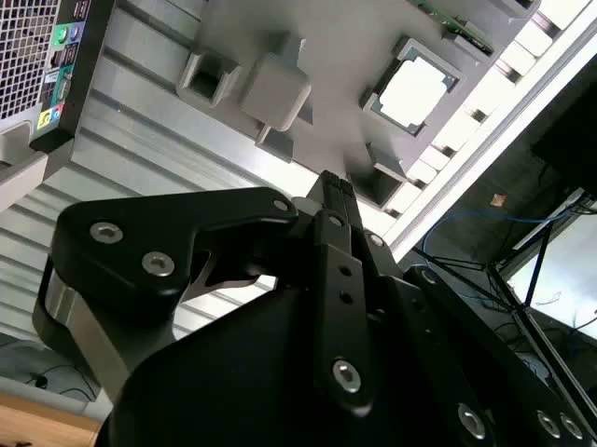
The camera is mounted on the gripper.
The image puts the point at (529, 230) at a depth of 112.2 centimetres.
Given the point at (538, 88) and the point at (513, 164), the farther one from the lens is the point at (513, 164).
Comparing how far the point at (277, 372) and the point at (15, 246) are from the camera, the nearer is the point at (277, 372).
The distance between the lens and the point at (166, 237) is 8.4 centimetres.
